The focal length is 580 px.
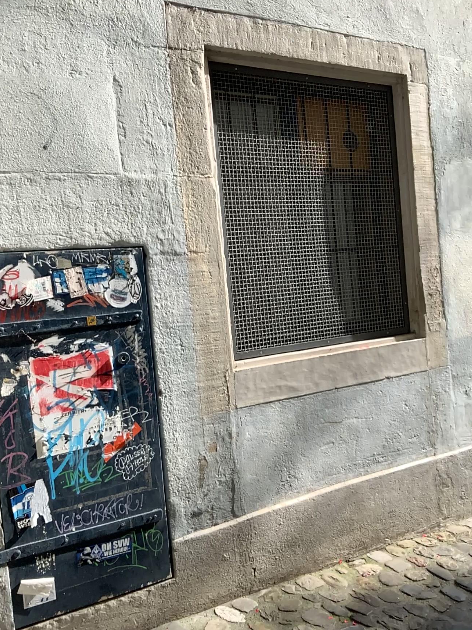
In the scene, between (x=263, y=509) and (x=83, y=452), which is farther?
(x=263, y=509)

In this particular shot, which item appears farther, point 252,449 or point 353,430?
point 353,430

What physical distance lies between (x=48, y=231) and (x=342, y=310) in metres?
1.40

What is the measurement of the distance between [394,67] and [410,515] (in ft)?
7.13

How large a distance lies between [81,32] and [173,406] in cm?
140

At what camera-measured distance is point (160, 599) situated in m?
2.19

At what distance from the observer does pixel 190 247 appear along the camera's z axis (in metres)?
2.27

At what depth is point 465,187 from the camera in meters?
3.07

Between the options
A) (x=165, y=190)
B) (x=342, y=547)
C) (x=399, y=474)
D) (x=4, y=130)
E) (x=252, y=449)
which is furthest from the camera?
(x=399, y=474)

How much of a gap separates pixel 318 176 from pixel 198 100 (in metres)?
0.74

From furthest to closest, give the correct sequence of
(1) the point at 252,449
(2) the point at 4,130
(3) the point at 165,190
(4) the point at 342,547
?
1. (4) the point at 342,547
2. (1) the point at 252,449
3. (3) the point at 165,190
4. (2) the point at 4,130

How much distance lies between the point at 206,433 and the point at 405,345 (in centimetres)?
113

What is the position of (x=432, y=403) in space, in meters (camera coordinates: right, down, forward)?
(0.99, 0.45, 2.93)

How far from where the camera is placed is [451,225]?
305 cm

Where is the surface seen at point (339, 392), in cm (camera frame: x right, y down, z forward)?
(47, 35, 265)

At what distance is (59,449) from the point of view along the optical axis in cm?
202

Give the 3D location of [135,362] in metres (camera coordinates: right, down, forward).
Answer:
(-0.37, 0.18, 2.16)

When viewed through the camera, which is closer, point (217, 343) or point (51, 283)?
point (51, 283)

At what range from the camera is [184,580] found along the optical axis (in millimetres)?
2246

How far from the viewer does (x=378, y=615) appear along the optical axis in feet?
7.11

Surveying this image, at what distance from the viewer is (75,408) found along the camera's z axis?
205 cm

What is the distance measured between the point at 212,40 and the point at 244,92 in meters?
0.26

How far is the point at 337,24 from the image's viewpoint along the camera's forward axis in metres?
2.65
